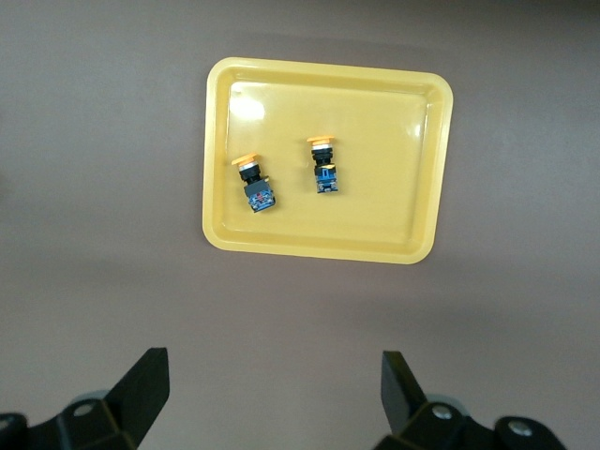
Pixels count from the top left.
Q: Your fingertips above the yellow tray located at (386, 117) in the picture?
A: No.
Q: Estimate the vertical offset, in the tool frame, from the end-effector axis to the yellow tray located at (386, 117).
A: It's 6.8 inches up in the gripper's frame.
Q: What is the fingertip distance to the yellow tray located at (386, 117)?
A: The yellow tray is 17.1 inches away.
